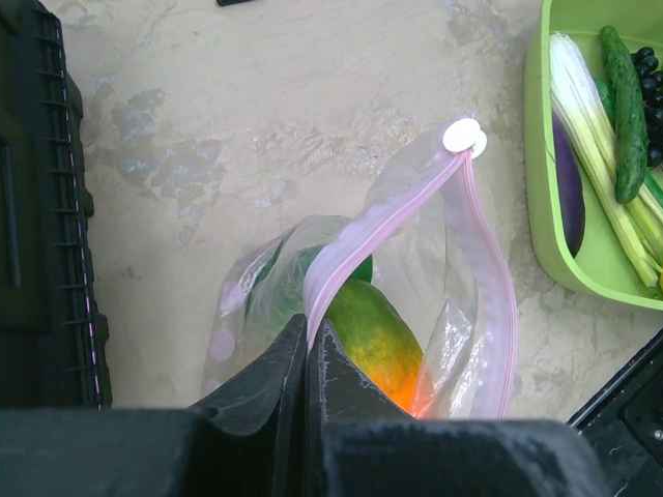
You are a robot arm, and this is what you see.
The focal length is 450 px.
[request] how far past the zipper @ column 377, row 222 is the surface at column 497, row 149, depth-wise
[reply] Roughly 34.3 centimetres farther from the camera.
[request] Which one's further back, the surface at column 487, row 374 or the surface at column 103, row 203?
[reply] That would be the surface at column 103, row 203.
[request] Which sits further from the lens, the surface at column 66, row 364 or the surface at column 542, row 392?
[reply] The farther one is the surface at column 542, row 392.
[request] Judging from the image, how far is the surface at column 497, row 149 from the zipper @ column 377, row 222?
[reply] Best guess: 39.7 centimetres.
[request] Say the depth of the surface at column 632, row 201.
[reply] About 46.8 centimetres from the camera.
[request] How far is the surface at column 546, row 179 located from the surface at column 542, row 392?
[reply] My estimate is 21.1 centimetres.
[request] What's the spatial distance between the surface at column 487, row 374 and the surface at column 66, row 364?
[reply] Just about 25.7 centimetres.
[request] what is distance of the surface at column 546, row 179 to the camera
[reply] I'd estimate 41.2 centimetres.
